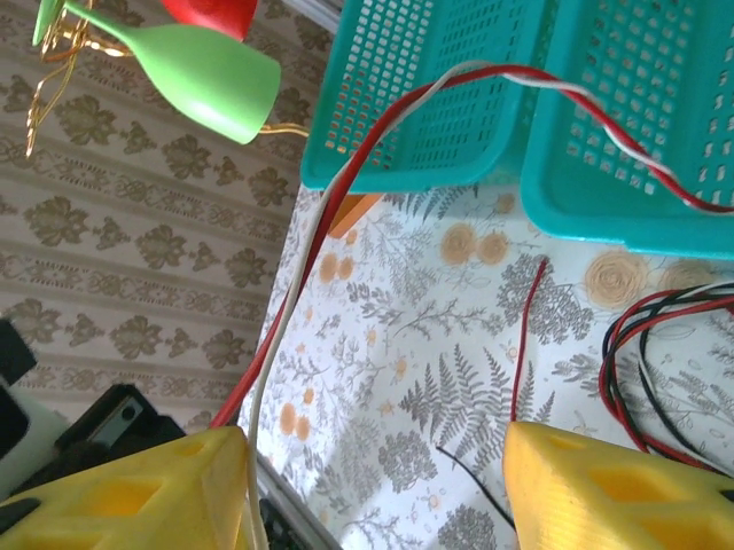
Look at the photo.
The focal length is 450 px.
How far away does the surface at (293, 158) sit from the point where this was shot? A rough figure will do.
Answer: roughly 78 centimeters
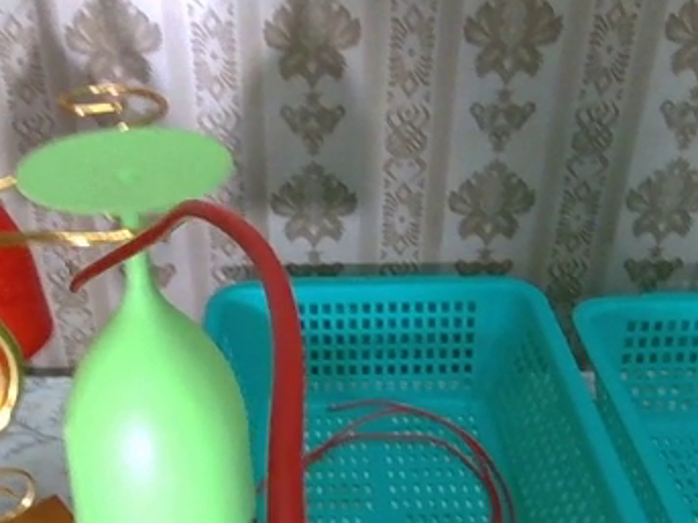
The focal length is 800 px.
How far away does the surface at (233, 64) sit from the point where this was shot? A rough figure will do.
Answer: roughly 58 centimeters
